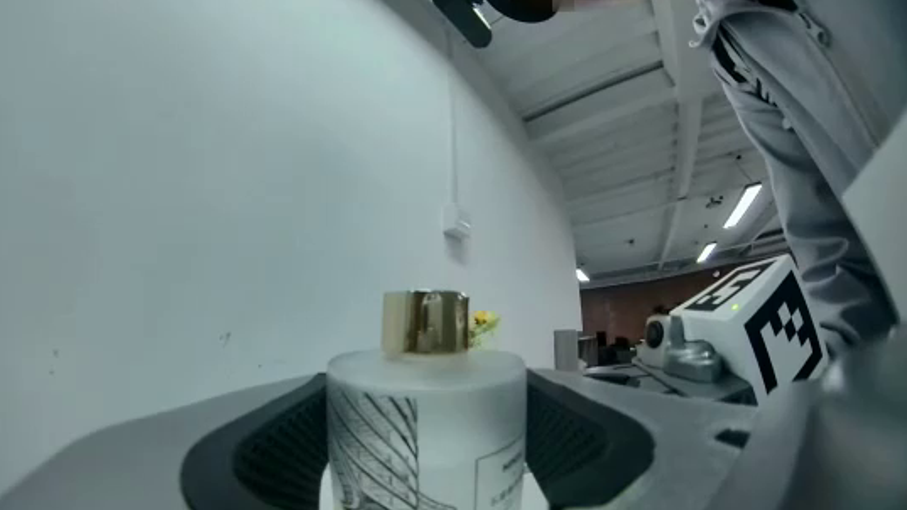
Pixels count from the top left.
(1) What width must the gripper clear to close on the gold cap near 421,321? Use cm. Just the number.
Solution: 2.7
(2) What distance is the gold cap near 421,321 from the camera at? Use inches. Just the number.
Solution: 3.0
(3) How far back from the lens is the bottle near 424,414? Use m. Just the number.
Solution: 0.058
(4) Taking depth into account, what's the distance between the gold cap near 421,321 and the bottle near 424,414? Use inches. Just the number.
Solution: 1.1
